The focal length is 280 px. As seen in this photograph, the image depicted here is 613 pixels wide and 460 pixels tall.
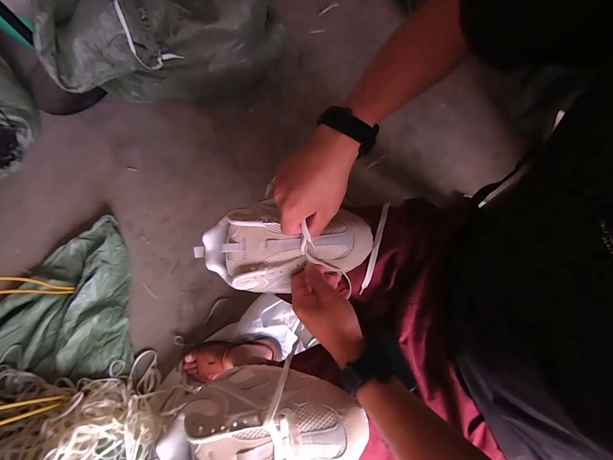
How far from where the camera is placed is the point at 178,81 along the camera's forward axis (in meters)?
0.974

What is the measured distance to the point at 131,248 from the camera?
0.952m

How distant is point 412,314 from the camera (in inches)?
15.31

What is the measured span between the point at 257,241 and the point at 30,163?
125.9 cm

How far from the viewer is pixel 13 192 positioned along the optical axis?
3.400 feet

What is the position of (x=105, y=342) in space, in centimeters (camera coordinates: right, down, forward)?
(-60.4, 33.8, 83.1)

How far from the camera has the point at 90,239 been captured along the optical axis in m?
0.936

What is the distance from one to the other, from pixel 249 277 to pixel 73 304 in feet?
2.600

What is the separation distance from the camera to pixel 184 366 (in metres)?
0.766

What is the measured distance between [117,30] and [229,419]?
3.384 ft

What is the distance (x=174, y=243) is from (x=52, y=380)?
0.503 meters

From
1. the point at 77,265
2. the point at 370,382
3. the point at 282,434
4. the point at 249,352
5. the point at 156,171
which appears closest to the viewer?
the point at 370,382

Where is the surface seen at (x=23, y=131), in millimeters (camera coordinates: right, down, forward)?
(-1089, -379, 1066)

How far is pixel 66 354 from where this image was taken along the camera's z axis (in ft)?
2.658

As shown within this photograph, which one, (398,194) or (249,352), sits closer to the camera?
(249,352)

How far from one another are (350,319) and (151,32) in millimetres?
952

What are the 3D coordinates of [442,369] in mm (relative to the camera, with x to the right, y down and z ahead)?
(180, 185, 367)

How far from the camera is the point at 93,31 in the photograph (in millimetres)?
788

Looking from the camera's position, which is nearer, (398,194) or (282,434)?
(282,434)

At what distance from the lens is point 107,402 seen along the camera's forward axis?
0.750 m

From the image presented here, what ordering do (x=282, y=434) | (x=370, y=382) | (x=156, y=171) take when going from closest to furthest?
1. (x=370, y=382)
2. (x=282, y=434)
3. (x=156, y=171)

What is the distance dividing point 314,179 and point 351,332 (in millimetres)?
179

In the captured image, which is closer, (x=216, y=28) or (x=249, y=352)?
(x=249, y=352)
